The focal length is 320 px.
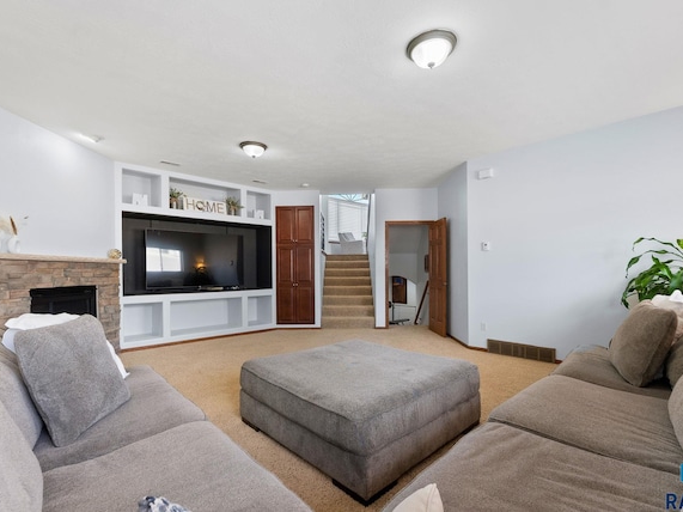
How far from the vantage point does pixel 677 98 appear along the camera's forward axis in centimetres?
292

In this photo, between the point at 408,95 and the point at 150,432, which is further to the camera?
the point at 408,95

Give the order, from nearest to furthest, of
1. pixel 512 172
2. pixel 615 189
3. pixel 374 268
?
pixel 615 189, pixel 512 172, pixel 374 268

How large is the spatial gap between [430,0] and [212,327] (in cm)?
515

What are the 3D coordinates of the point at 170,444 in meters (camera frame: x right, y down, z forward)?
(-0.64, 0.70, 1.19)

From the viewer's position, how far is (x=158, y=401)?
1.56 m

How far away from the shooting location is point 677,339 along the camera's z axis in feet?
5.96

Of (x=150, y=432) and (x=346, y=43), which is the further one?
(x=346, y=43)

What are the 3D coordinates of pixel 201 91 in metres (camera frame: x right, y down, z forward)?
(-1.13, -1.33, 2.60)

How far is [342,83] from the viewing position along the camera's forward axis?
8.17 feet

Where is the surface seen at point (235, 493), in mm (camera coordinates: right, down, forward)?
(-310, 689, 934)

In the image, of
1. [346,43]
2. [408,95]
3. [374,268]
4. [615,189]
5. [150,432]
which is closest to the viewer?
[150,432]

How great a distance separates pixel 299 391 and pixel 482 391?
1.89m

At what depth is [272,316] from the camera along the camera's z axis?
19.2ft

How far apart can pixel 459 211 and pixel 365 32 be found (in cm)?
327

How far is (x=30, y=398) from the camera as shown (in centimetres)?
124

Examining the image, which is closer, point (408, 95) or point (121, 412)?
point (121, 412)

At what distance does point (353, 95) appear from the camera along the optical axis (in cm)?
267

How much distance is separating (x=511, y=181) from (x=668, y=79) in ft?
5.42

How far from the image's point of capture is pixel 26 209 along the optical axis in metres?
3.12

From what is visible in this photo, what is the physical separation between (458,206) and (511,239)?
3.12 ft

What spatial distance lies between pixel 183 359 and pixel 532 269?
438 cm

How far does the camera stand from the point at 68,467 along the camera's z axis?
1.06m
